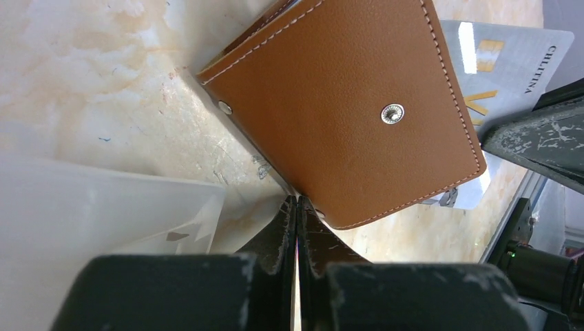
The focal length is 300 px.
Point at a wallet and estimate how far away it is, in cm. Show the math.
Location: (344, 110)
Endpoints: (251, 142), (450, 59)
Span in the image = sqrt((450 - 251)^2 + (142 - 59)^2) = 216 px
Actual span ≈ 8.2 cm
Depth = focal length * actual span / span in the image = 300 * 8.2 / 216 = 11.4 cm
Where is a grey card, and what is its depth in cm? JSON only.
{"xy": [509, 62], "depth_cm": 11.0}
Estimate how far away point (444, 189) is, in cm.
13.5
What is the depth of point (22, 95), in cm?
8.6
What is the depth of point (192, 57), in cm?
11.5
